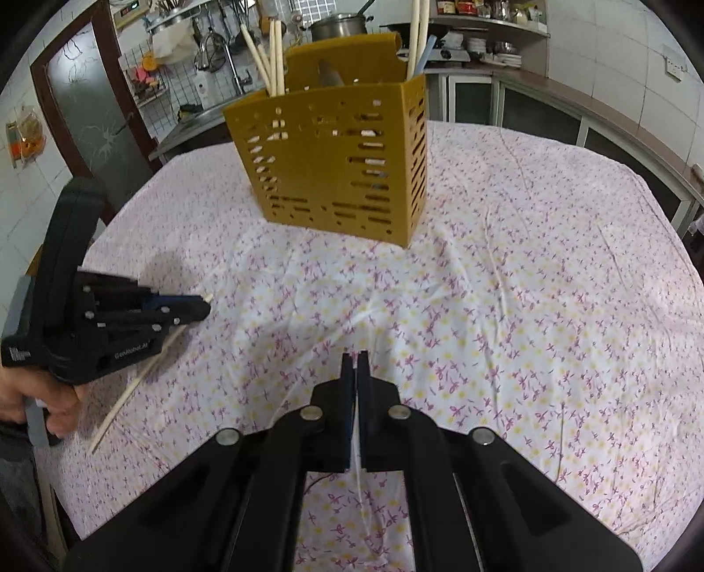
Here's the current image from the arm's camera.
From where the camera is, is point (469, 408) the more distant one compared to the slotted mustard utensil holder near (335, 167)? True or false?
False
Need depth of point (319, 313) from the camera. Roughly is fine. Say it as you would aloud.
Eight inches
Need depth of point (479, 423) from the camera. Roughly is fine. Say it as you would aloud.
Five inches
How far is the floral-clothed worktop near (506, 273) from where the picture was taken? Roughly is fine. Say it as you would aloud.
Seven inches
Of point (489, 130) and point (380, 260), which lies nearer to the camera?
Point (380, 260)
Distance between the slotted mustard utensil holder near (335, 167) and point (319, 313) please
Roughly is fine. Say it as you would aloud.
Four inches
Give me the depth of point (136, 409). Roughly is fine. Say it as you would aloud.
Six inches
Work out how far point (570, 316) is from the camera's viewpoint. Roughly is fine. Say it as you would aloud.
Six inches
